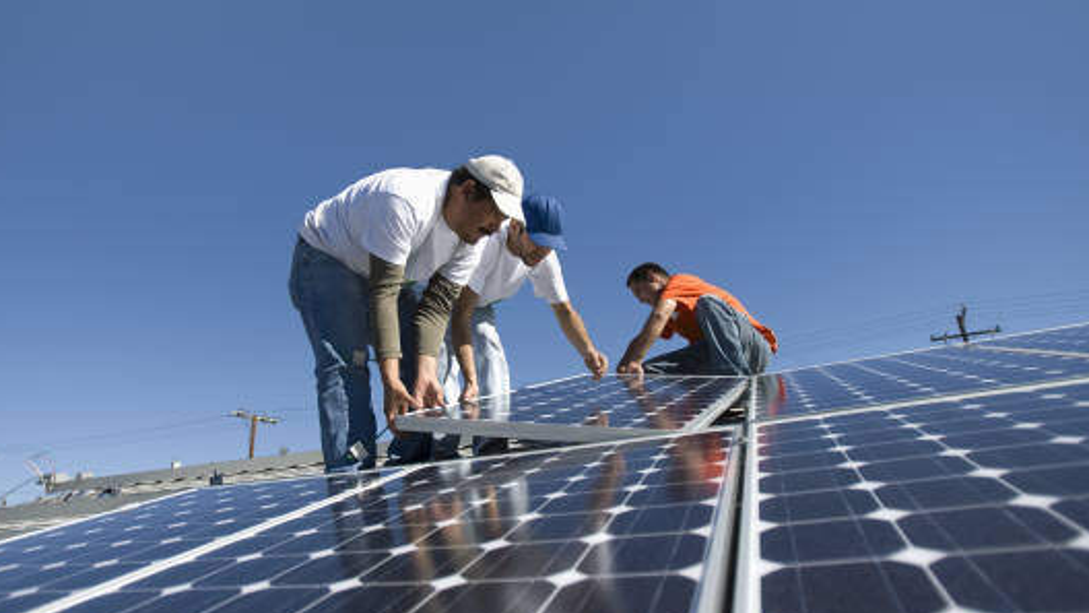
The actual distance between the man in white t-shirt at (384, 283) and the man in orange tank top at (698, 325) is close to 1.98 m.
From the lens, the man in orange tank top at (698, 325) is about 3.67 m away.
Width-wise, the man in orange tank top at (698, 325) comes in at 0.53 m.
